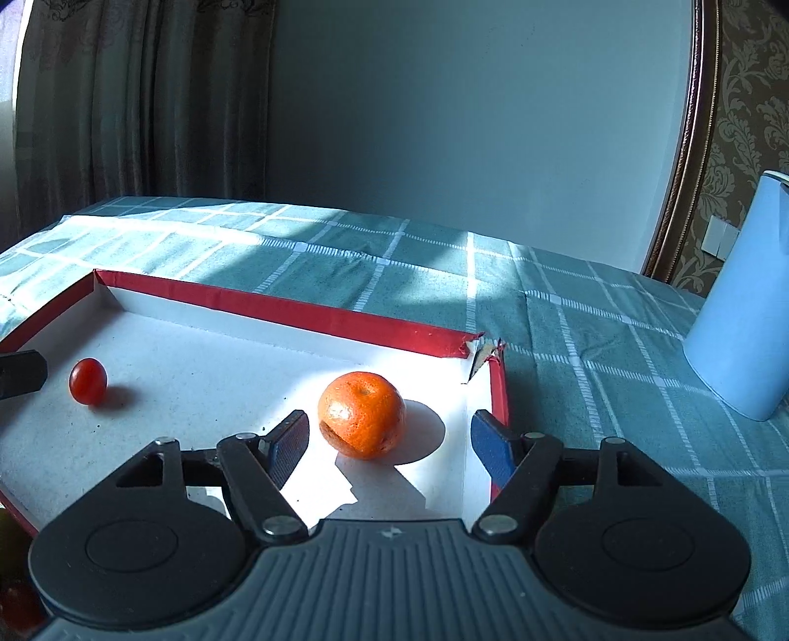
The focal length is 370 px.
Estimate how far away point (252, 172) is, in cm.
115.2
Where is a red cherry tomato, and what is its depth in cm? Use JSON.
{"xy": [89, 377], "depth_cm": 16.1}
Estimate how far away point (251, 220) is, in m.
0.454
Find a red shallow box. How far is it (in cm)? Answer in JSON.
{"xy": [201, 364], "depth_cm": 21.6}
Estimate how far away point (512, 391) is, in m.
0.232
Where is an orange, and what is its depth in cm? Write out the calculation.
Pixel: (360, 408)
Endpoints: (318, 415), (404, 415)
Span in the image = 404 - 318 = 86 px
Physical span: about 4.2 cm
Depth = focal length * physical span / span in the image = 370 * 4.2 / 86 = 18.1 cm
